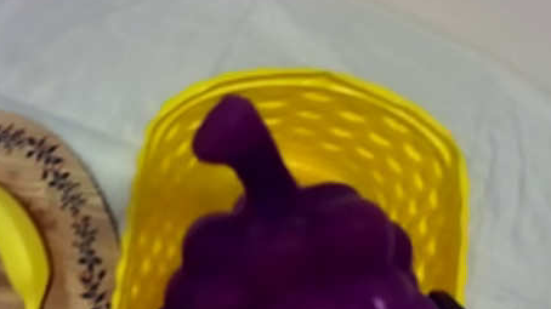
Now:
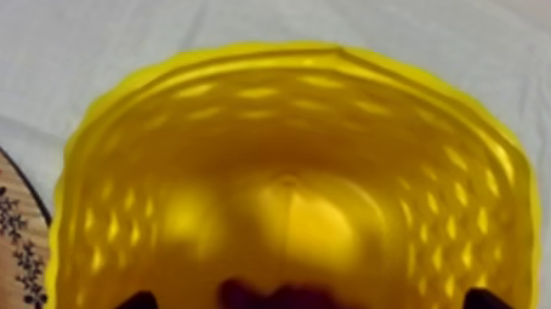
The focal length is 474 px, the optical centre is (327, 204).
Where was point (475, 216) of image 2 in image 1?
[427, 196]
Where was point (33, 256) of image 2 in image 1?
[89, 226]
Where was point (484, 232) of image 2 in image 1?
[434, 206]
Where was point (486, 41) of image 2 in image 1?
[450, 74]
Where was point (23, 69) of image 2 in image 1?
[83, 82]
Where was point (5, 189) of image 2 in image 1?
[68, 174]
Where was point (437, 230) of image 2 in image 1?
[402, 211]
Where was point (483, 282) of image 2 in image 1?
[432, 245]
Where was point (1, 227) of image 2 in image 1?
[63, 203]
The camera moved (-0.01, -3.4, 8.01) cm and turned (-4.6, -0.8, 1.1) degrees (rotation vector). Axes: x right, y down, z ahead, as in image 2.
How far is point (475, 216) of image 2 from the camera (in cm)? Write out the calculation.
Match in image 1: (427, 196)
Lens distortion: small
Without the rotation = (427, 196) rotated by (4.6, 0.8, -1.1) degrees = (434, 156)
Shift in y = 156 − 216 = -60 px
Pixels from centre = 156 − 204 = -48 px
Depth = (focal length × move down − pixels from centre × move ahead) / shift = (474 × (-3.4) − (-48) × 8.01) / (-60) = (-1611.6 − (-384.48)) / (-60) = -1227.12 / (-60) = 20.5 cm
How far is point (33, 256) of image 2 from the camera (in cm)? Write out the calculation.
Match in image 1: (89, 226)
Lens distortion: too large to triangulate
Depth by eye ≈ 22.2 cm
